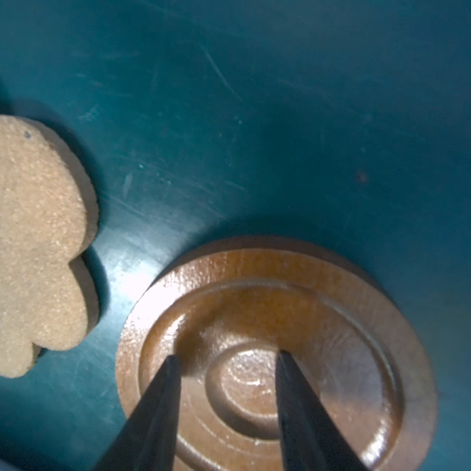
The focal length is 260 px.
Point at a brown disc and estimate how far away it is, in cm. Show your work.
Pixel: (256, 296)
Edge pixels: (117, 354), (425, 354)
Size in the image = 425 - 117 = 308 px
Real size ≈ 9.5 cm
Depth = focal length * real size / size in the image = 260 * 9.5 / 308 = 8.0 cm
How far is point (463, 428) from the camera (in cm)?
9.2
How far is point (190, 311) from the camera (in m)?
0.082
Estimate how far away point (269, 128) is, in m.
0.078
